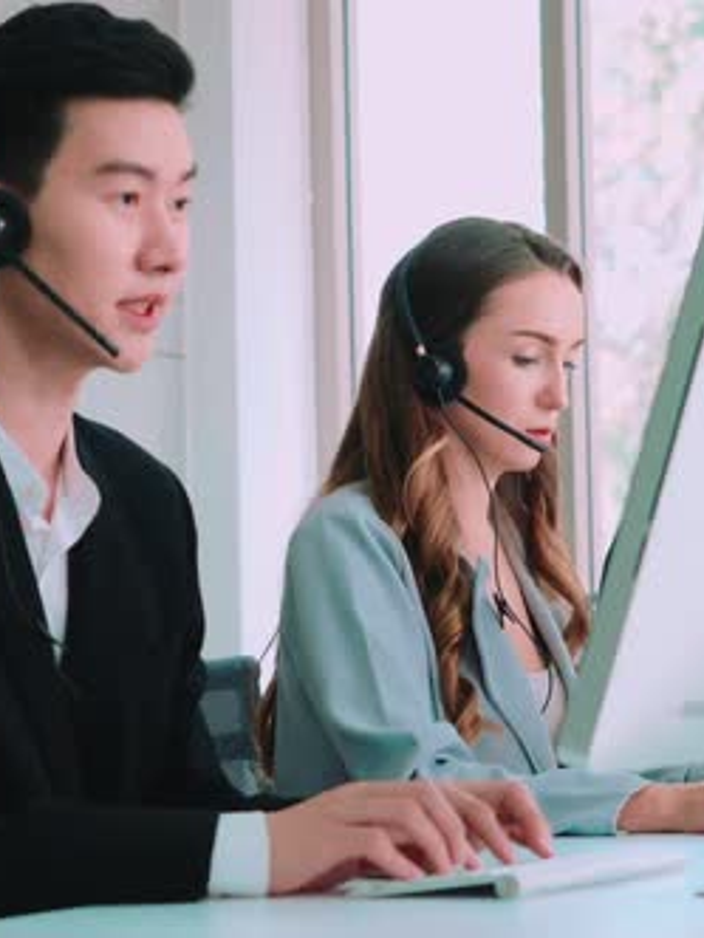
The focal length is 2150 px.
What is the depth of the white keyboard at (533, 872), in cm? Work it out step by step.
Endpoints: (343, 896), (679, 856)
Physical size ~ 23.1 cm
Size in the image = sqrt((679 - 343)**2 + (896 - 856)**2) = 338 px
Depth = focal length * physical size / size in the image = 2150 * 23.1 / 338 = 146.9 cm
